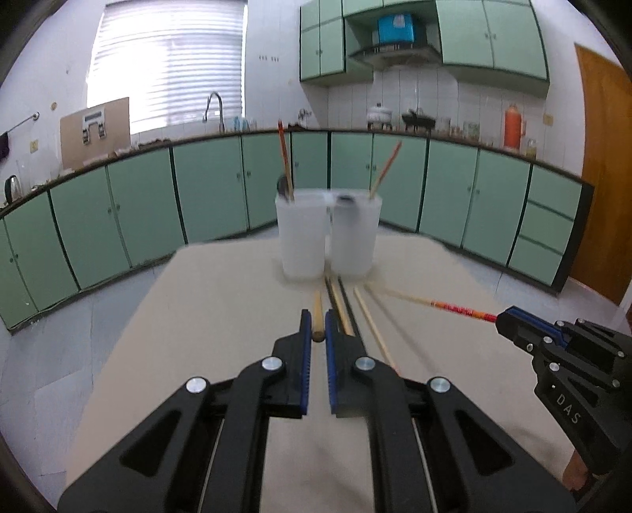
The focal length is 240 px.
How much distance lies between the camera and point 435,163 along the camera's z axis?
141.2cm

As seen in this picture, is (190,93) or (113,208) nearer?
(113,208)

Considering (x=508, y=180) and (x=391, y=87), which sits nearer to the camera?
(x=508, y=180)

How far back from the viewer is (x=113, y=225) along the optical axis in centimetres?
107.3

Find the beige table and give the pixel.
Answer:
(217,316)

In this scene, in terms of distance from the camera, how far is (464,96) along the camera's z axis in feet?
4.643

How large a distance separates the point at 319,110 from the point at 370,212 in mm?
2688

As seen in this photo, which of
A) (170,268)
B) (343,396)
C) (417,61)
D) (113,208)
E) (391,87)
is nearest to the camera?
(343,396)

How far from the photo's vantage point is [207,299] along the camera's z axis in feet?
1.068

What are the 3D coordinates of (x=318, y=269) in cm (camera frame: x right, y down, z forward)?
(0.2, 1.6, 37.9)

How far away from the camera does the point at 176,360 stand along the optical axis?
0.734ft

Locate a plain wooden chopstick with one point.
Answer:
[317,306]

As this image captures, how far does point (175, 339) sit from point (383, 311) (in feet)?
0.885

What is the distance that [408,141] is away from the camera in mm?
1495

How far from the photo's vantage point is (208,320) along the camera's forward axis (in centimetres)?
28.7

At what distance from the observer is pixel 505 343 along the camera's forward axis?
0.230m

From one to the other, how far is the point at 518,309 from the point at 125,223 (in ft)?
5.466

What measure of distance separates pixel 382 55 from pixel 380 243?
6.371 feet

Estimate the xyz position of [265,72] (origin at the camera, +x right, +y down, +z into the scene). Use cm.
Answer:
(-51.0, -183.1, 182.0)
